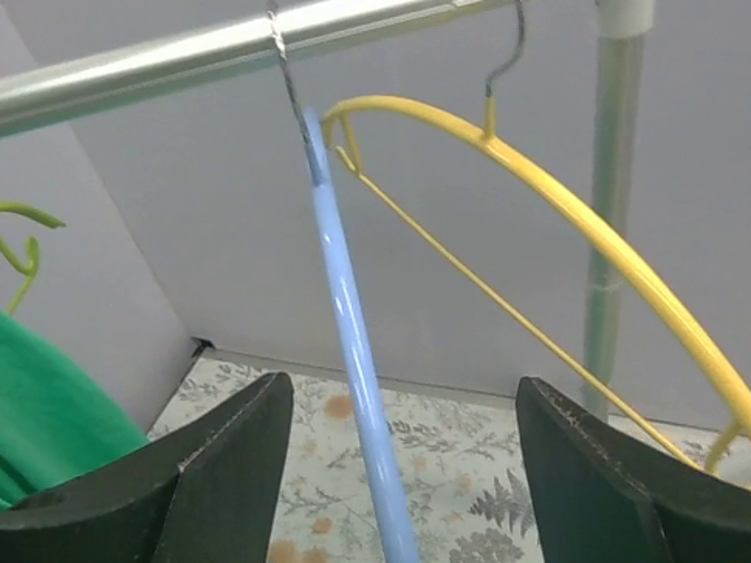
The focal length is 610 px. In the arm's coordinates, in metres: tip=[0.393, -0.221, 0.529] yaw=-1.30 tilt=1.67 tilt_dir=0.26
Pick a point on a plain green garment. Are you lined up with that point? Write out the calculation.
Plain green garment: pixel (24, 424)
Where the gripper would land if lowered straight down: (422, 538)
Offset right in the picture ≈ -0.261 m
Offset up in the picture ≈ 0.130 m
Picture right, in the arm's axes = (cos(yaw), sin(yaw)) = (cos(-1.30), sin(-1.30)) = (0.267, -0.964)
Picture up, in the arm's axes = (-sin(yaw), cos(yaw)) = (0.964, 0.267)
Move = offset right × picture right + offset up × picture up = -0.261 × (0.267, -0.964) + 0.130 × (0.964, 0.267) = (0.056, 0.286) m
Target = tip + move = (0.393, -0.221) + (0.056, 0.286) = (0.449, 0.065) m
Distance to move = √(0.056² + 0.286²) = 0.291 m
Lined up (within 0.02 m)? 0.291 ≥ 0.02, so no
